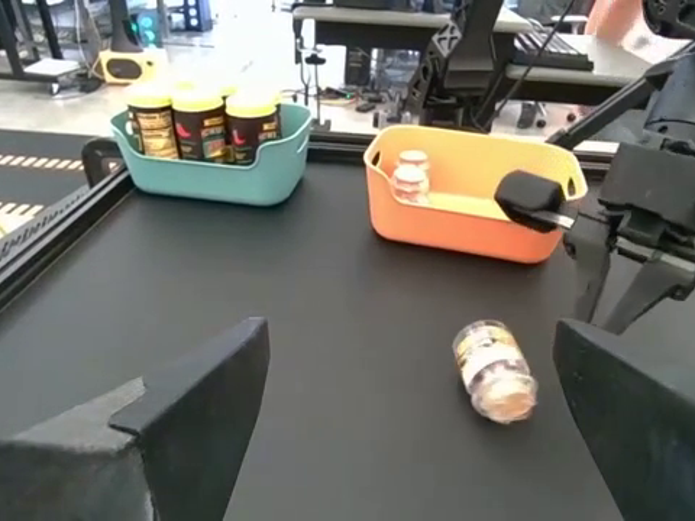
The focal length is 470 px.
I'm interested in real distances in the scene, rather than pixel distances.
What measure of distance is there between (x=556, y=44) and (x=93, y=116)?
319.9cm

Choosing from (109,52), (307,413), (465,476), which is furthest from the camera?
(109,52)

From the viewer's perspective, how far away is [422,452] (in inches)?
10.97

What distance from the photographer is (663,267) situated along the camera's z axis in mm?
266

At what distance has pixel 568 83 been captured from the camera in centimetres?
90.0

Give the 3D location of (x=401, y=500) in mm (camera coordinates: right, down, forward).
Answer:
(30, 131, 254)

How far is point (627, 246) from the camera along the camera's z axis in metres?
0.281

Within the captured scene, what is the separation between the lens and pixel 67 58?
151.16 inches

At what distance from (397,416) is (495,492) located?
73 millimetres

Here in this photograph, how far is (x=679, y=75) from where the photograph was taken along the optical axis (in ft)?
0.923

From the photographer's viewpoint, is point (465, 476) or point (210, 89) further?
point (210, 89)

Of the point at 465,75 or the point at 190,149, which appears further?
the point at 465,75

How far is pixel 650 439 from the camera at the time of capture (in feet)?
0.232

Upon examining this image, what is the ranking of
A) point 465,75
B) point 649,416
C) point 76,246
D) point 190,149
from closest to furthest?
point 649,416 → point 76,246 → point 190,149 → point 465,75

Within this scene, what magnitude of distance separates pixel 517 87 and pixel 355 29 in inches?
13.34

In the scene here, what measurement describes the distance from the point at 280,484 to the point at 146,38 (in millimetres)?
4515

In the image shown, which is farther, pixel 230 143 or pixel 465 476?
pixel 230 143

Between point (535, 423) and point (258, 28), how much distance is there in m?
5.497

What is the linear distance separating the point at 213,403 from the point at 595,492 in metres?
0.268

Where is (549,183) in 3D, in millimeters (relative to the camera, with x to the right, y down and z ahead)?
(137, -52, 311)

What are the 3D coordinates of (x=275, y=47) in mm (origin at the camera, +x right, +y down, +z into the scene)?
(-638, -1913, 4240)

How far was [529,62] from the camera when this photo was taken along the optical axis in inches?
35.65

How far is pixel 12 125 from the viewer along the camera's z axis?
3078 millimetres
